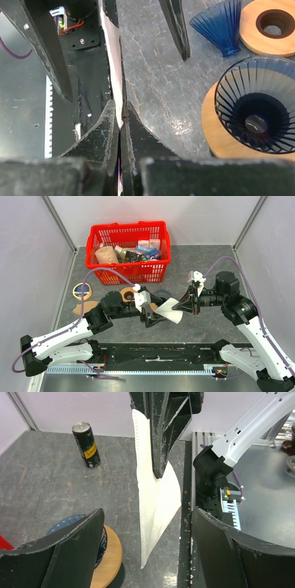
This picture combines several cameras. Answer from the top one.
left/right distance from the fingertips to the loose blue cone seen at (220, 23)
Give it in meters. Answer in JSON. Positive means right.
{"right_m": 0.161}
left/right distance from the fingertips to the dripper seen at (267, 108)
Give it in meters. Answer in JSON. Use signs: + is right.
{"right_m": 0.162}
